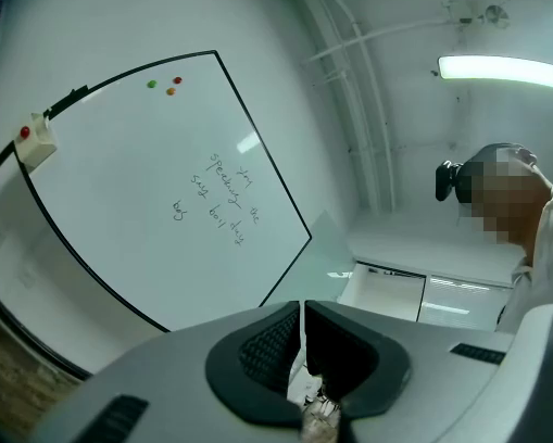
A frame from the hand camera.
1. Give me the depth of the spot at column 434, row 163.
The spot at column 434, row 163 appears at a camera distance of 5.1 feet.
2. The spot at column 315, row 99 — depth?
The range from the camera to the spot at column 315, row 99 is 5.2 feet.
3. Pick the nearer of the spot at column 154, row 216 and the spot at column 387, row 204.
Depth-wise, of the spot at column 154, row 216 and the spot at column 387, row 204, the nearer is the spot at column 154, row 216.
